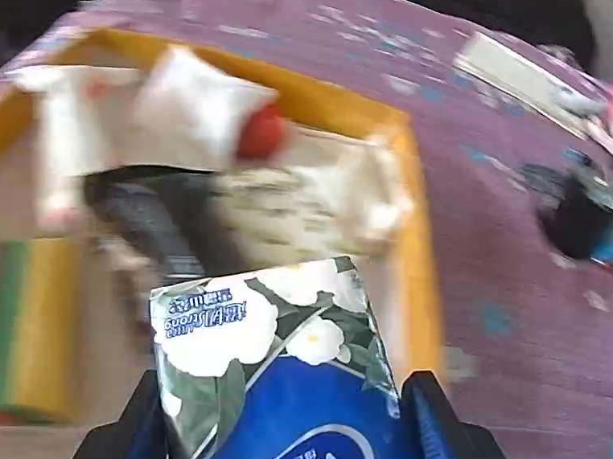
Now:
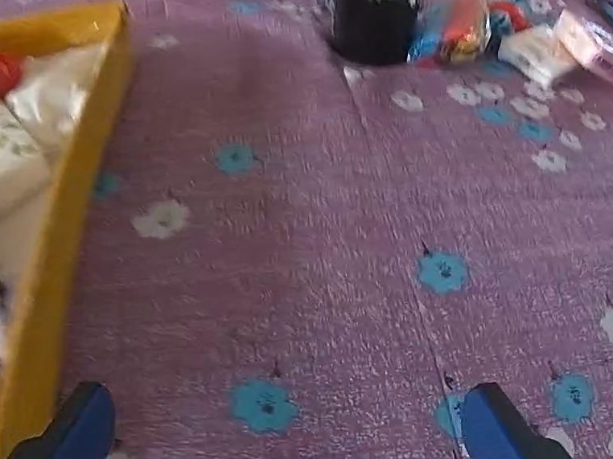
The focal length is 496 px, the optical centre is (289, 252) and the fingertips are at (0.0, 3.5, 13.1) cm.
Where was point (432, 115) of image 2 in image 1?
[610, 318]
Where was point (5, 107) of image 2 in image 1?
[290, 176]
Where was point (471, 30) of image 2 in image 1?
out of view
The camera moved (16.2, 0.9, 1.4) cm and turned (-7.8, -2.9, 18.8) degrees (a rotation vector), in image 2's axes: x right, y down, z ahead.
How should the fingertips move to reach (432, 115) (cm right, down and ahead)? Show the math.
Same point in image 1: (610, 318)
Lens distortion: too large to triangulate
Depth ≈ 27.5 cm
Right of the camera ≈ 8.4 cm
Down from the camera ≈ -8.0 cm
From the fingertips = (right, down, depth) - fingertips = (8.4, -8.0, 27.5) - (0.0, 3.5, 13.1) = (8.4, -11.5, 14.4) cm
Between the fingers? no
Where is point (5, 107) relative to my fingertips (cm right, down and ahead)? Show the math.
Same point in image 1: (290, 176)
Lens distortion: too large to triangulate
Depth ≈ 24.3 cm
Right of the camera ≈ -16.4 cm
Down from the camera ≈ -8.4 cm
From the fingertips = (right, down, depth) - fingertips = (-16.4, -8.4, 24.3) - (0.0, 3.5, 13.1) = (-16.4, -11.9, 11.2) cm
Between the fingers? no
